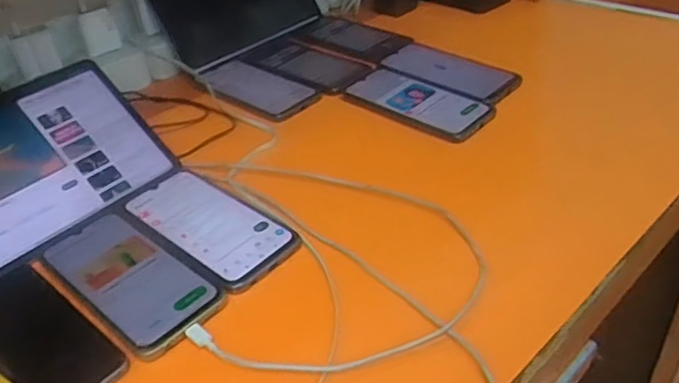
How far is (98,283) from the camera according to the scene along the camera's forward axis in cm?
48.6

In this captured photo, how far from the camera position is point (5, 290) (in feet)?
1.60

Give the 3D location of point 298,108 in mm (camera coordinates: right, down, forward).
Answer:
(-48, -96, 691)

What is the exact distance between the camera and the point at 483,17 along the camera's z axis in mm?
953

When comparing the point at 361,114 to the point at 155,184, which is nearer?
the point at 155,184

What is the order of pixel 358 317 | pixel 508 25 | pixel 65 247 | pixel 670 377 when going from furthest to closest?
pixel 670 377
pixel 508 25
pixel 65 247
pixel 358 317

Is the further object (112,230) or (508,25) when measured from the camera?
(508,25)

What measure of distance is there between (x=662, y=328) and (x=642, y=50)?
1.568 ft

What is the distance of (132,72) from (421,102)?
38.4cm

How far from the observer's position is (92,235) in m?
0.53

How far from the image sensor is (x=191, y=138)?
2.212 feet

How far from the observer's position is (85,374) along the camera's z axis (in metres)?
0.42

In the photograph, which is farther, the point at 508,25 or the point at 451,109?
the point at 508,25

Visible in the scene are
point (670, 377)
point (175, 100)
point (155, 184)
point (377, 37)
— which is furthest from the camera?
point (670, 377)

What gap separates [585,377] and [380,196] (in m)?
0.85

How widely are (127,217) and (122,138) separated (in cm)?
9.7

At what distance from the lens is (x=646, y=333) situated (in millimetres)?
1029

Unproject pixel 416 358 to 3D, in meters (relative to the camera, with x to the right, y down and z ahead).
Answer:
(0.052, 0.114, 0.416)

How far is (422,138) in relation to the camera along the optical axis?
63.6 cm

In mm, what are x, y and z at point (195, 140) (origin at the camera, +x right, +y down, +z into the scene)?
(-161, -57, 670)

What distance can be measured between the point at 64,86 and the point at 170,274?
0.25m

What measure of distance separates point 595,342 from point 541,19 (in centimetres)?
61.8

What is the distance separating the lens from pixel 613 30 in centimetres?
82.3
